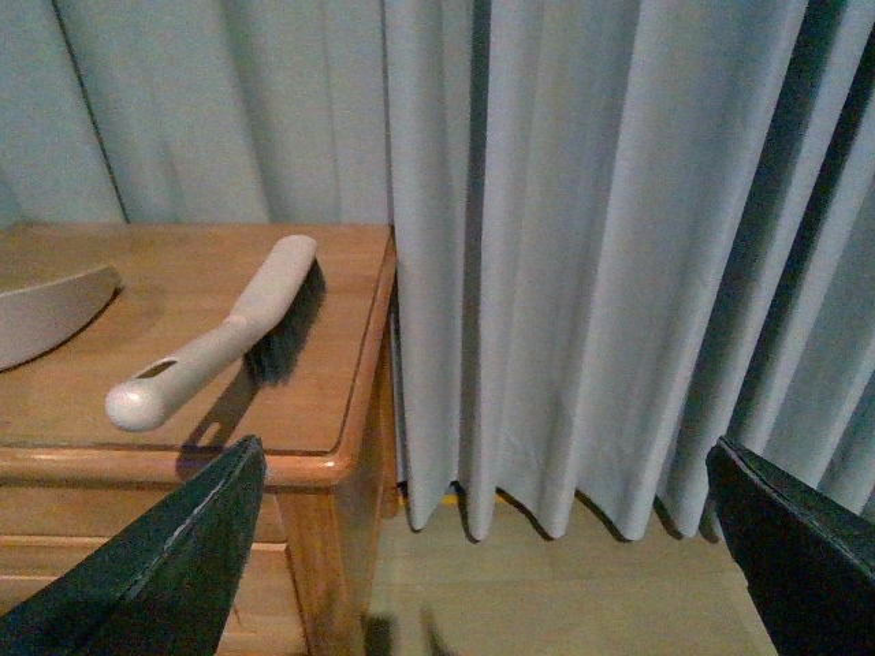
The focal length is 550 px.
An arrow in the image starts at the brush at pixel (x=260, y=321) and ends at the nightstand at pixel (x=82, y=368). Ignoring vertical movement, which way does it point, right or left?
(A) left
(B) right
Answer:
(A)
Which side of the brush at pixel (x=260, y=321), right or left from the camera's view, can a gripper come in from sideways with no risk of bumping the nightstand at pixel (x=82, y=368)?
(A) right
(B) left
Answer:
(A)
